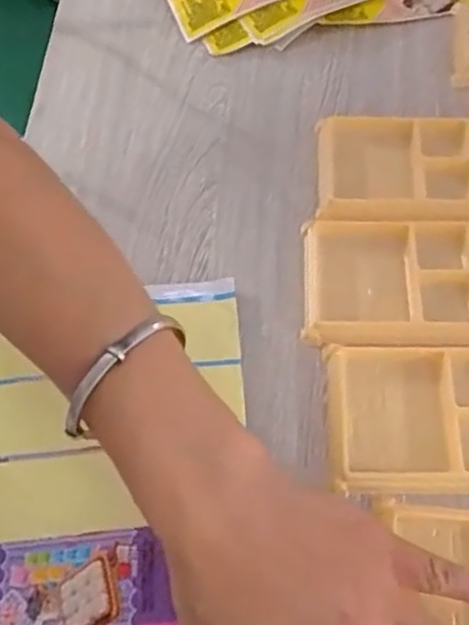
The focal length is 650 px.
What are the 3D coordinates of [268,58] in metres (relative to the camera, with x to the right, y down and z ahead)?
(0.025, -0.185, 0.462)

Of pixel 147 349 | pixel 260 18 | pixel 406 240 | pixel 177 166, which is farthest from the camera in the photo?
pixel 260 18

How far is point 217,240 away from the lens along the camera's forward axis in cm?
39.2

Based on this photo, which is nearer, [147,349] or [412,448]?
[147,349]

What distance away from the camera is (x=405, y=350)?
0.346m

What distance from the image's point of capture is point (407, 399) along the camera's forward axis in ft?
1.108

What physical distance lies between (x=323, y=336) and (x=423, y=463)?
0.084 m

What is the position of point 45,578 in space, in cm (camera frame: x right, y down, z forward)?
(-8.5, 12.1, 31.0)

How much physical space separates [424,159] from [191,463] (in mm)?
253

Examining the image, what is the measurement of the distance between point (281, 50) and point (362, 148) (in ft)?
0.372

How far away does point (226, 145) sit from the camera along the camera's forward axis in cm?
42.4

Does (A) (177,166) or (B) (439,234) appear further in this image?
(A) (177,166)

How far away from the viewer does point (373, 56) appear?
0.458 meters

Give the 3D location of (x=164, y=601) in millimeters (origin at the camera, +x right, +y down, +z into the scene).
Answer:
(-31, 128, 299)

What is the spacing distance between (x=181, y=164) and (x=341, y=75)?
14.0cm

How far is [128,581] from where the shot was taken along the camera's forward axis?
304 mm

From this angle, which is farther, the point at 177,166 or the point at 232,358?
the point at 177,166

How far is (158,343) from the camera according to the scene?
0.922ft

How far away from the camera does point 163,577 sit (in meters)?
0.302

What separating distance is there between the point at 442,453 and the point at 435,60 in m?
0.286

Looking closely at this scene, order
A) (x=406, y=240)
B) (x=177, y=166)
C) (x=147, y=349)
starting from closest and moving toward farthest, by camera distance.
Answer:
(x=147, y=349) < (x=406, y=240) < (x=177, y=166)

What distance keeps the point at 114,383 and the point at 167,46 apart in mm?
305

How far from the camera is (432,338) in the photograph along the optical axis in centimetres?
34.7
